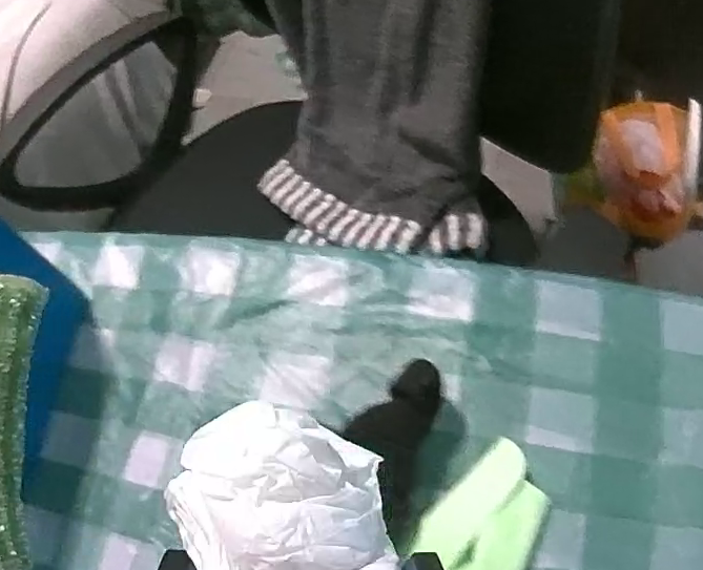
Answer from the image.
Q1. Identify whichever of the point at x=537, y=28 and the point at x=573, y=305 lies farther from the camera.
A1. The point at x=537, y=28.

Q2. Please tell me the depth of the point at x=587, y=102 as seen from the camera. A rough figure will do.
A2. 44 centimeters.

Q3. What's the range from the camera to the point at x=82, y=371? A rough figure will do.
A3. 37 centimeters.

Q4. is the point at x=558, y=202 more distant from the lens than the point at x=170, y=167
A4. Yep.

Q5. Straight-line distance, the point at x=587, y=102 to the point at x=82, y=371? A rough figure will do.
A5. 39 centimeters.

